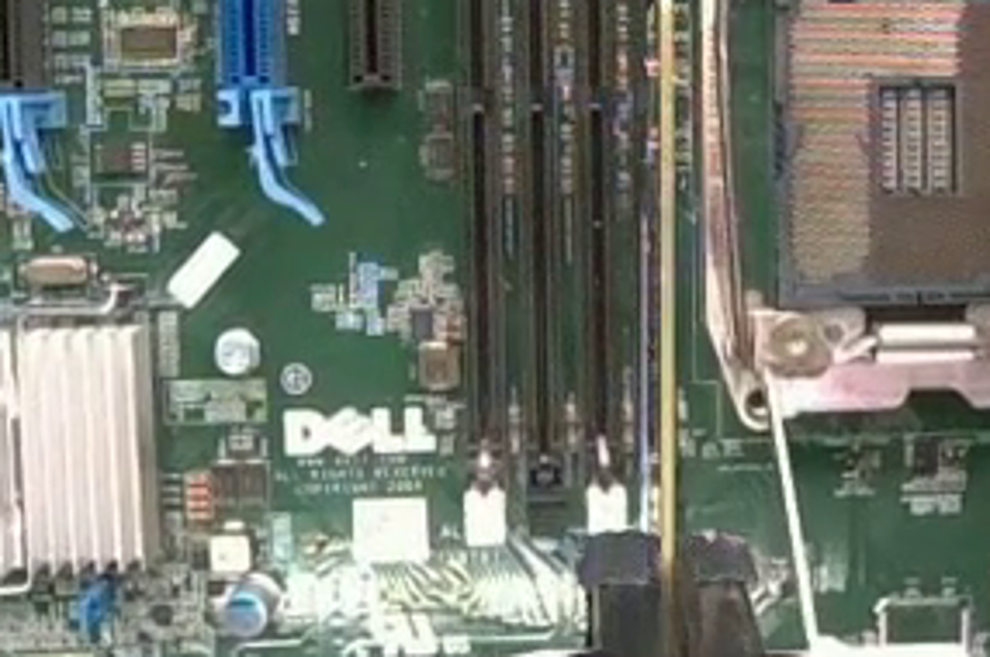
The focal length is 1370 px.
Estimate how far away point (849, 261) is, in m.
0.24
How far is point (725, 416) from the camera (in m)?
0.25
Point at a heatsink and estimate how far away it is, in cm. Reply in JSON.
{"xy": [8, 433], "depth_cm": 23.2}
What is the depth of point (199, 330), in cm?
24.0
